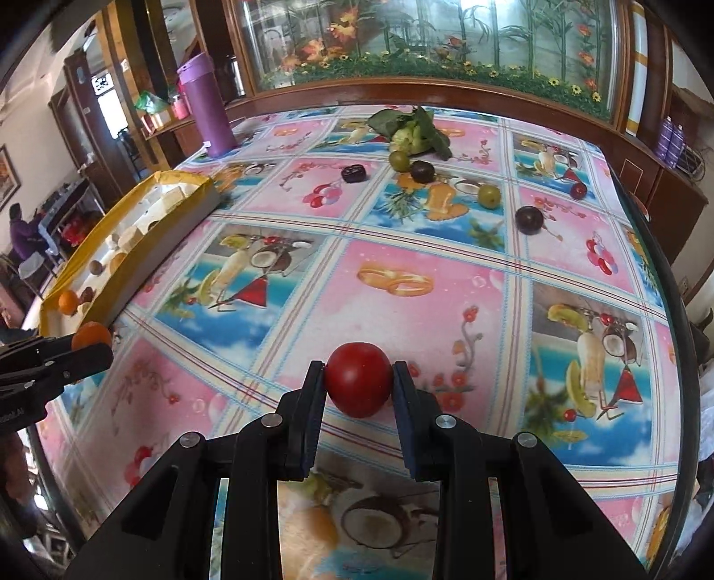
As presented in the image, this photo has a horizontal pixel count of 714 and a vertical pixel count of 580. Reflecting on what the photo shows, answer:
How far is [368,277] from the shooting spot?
194 mm

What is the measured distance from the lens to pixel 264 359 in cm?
16.4

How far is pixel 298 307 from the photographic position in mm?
185

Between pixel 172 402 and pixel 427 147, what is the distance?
37.1 cm

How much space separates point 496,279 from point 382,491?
0.511 feet

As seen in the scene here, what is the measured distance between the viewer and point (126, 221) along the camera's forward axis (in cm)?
30.7

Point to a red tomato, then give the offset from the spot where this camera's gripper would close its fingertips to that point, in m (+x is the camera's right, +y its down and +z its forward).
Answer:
(358,384), offset (0.000, -0.003, -0.026)

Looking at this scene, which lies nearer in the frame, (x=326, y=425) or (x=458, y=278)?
(x=326, y=425)

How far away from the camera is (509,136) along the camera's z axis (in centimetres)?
30.5

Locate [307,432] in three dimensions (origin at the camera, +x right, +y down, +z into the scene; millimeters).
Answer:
(-14, 40, 74)

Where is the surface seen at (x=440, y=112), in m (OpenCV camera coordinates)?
(0.141, -0.306, 0.361)

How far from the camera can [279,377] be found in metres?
0.155

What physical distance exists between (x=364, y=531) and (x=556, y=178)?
40.8 cm

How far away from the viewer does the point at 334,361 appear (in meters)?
0.112

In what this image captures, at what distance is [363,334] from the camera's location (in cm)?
16.7

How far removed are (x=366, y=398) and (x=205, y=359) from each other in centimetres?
12.7

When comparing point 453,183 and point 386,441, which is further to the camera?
point 453,183

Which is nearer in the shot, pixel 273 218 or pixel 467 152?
pixel 273 218
